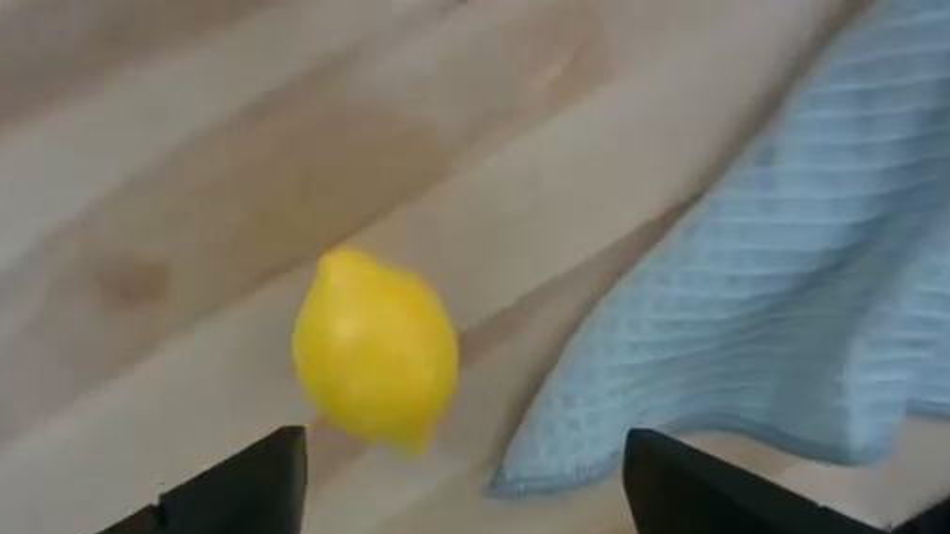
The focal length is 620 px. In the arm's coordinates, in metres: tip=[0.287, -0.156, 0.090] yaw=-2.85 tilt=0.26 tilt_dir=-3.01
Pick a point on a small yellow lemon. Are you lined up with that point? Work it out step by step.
Small yellow lemon: at (373, 351)
Spot straight below the gripper: (402, 349)
Gap right in the picture: about -0.007 m
Gap up in the picture: about 0.001 m
Picture right, in the arm's axes = (cos(yaw), sin(yaw)) = (cos(-2.85), sin(-2.85)) = (-0.958, -0.287)
Picture up, in the arm's axes = (-sin(yaw), cos(yaw)) = (0.287, -0.958)
Move = gap right * picture right + gap up * picture up = -0.007 * (-0.958, -0.287) + 0.001 * (0.287, -0.958) = (0.007, 0.001) m
Goal = tip + move = (0.287, -0.156) + (0.007, 0.001) = (0.294, -0.155) m
Length of the move = sqrt(0.007^2 + 0.001^2) = 0.007 m
Lined up (within 0.02 m)? 0.007 < 0.02, so yes
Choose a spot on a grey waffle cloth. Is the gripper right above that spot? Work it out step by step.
Grey waffle cloth: at (786, 284)
Spot straight below the gripper: (402, 349)
Gap right in the picture: about 0.129 m
Gap up in the picture: about 0.003 m
Picture right, in the arm's axes = (cos(yaw), sin(yaw)) = (cos(-2.85), sin(-2.85)) = (-0.958, -0.287)
Picture up, in the arm's axes = (-sin(yaw), cos(yaw)) = (0.287, -0.958)
Move = gap right * picture right + gap up * picture up = 0.129 * (-0.958, -0.287) + 0.003 * (0.287, -0.958) = (-0.123, -0.040) m
Goal = tip + move = (0.287, -0.156) + (-0.123, -0.040) = (0.164, -0.196) m
Length of the move = sqrt((-0.123)^2 + (-0.040)^2) = 0.129 m
Lined up (within 0.02 m)? 0.129 >= 0.02, so no
